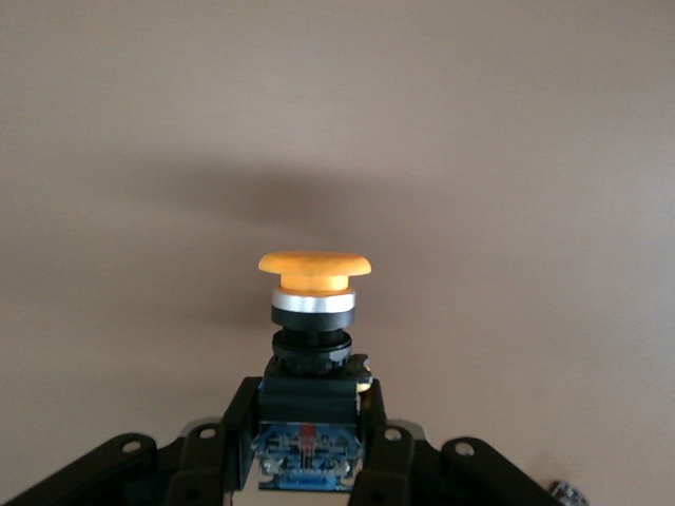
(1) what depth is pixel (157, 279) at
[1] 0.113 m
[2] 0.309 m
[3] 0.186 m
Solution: [2] 0.309 m
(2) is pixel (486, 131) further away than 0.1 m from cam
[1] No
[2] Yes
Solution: [2] Yes
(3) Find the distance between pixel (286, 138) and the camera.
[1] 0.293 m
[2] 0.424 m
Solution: [1] 0.293 m
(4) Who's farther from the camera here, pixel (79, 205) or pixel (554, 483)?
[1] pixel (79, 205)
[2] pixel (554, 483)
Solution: [2] pixel (554, 483)
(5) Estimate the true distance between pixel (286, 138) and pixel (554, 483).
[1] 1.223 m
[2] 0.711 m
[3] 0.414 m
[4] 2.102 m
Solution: [3] 0.414 m
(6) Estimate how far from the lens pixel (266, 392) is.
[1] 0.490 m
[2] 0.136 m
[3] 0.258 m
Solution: [2] 0.136 m
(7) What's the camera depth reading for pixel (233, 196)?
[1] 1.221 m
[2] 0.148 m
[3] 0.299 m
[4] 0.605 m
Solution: [3] 0.299 m
